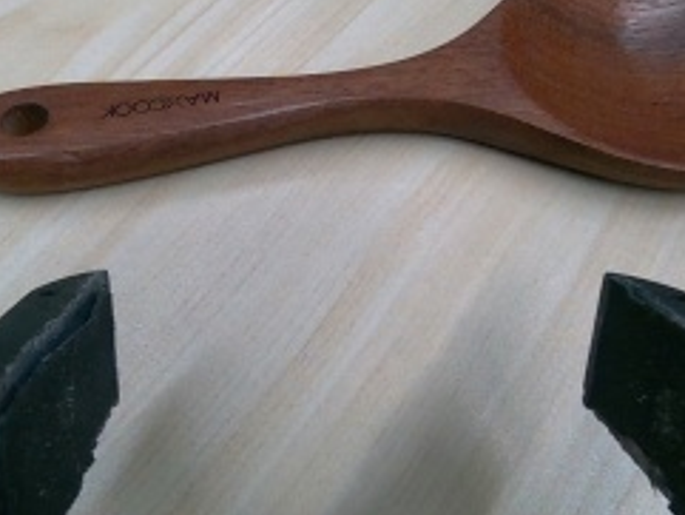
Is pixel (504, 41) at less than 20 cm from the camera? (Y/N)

Y

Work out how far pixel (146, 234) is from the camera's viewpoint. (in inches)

5.1 in

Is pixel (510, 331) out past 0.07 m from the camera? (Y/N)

Y

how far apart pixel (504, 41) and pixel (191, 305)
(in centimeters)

9.6 cm

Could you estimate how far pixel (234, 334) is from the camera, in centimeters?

12.3 cm

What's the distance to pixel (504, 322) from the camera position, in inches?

5.2 in

